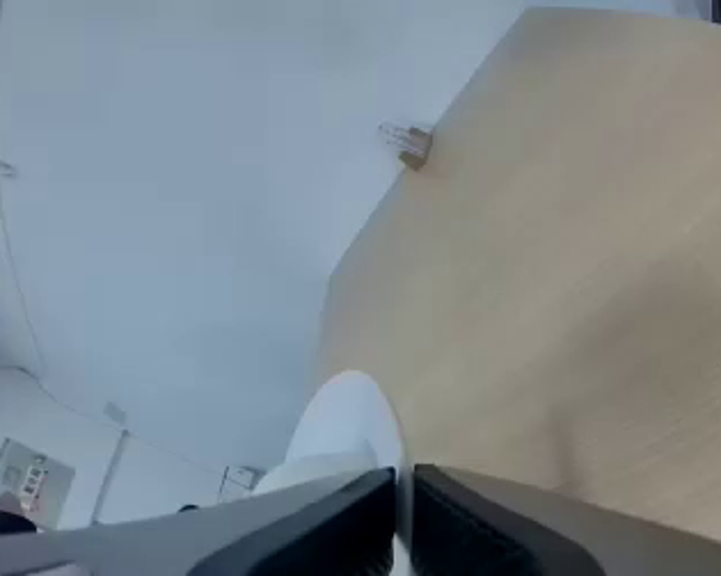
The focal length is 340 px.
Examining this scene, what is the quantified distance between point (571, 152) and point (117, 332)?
1951mm

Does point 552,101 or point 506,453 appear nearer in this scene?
point 506,453

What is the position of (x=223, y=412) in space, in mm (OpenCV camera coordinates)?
(-858, 755, 2028)

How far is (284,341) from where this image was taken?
1.516m

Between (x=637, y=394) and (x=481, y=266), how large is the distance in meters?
0.266

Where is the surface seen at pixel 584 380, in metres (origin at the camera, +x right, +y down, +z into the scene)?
(0.177, 0.074, 0.234)

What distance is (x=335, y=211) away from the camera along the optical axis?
1078mm

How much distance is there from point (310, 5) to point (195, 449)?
2810 millimetres

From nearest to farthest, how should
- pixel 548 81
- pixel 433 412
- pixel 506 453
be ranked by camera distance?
pixel 506 453 < pixel 433 412 < pixel 548 81

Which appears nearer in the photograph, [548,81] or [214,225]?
[548,81]

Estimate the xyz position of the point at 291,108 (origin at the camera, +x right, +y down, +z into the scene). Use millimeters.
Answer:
(-191, -478, 879)

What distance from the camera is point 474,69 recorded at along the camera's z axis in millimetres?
766

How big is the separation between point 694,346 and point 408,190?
2.416 feet

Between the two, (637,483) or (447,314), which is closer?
(637,483)

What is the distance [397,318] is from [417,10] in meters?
0.718

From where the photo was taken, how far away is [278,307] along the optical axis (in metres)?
1.377

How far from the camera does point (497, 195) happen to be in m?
0.466

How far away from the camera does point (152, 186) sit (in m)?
1.057

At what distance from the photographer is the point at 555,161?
375mm

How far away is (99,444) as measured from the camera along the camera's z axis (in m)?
2.108

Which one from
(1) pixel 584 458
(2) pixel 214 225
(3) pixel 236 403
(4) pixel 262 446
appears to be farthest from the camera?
(4) pixel 262 446

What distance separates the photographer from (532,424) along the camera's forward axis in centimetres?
26.4

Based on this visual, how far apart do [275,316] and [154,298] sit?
53.6 cm
